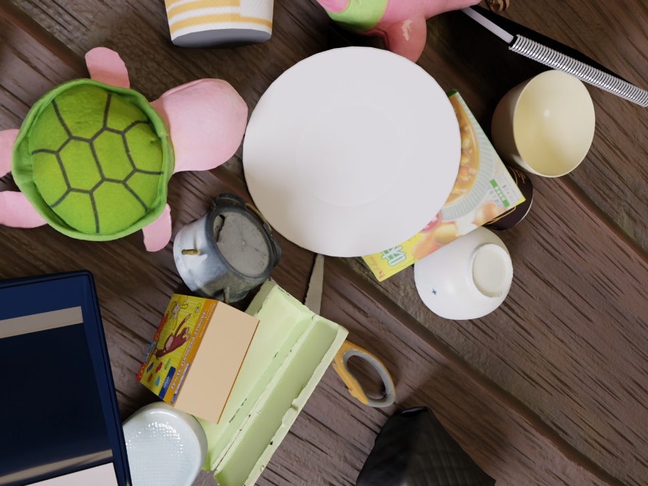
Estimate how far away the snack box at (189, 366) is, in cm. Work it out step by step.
Endpoints: (219, 300), (175, 408)
Real size ≈ 10.2 cm
Size in the image = sqrt((219 - 175)^2 + (408 - 300)^2) = 117 px
Focal length ≈ 620 px
Depth = focal length * real size / size in the image = 620 * 10.2 / 117 = 54.1 cm
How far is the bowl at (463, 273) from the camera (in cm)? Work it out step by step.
Endpoints: (423, 302), (510, 254)
Real size ≈ 11.2 cm
Size in the image = sqrt((510 - 423)^2 + (302 - 254)^2) = 99 px
Depth = focal length * real size / size in the image = 620 * 11.2 / 99 = 70.1 cm
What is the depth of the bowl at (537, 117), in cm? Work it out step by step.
Endpoints: (550, 70), (550, 178)
Real size ≈ 12.6 cm
Size in the image = 178 - 70 = 108 px
Depth = focal length * real size / size in the image = 620 * 12.6 / 108 = 72.3 cm
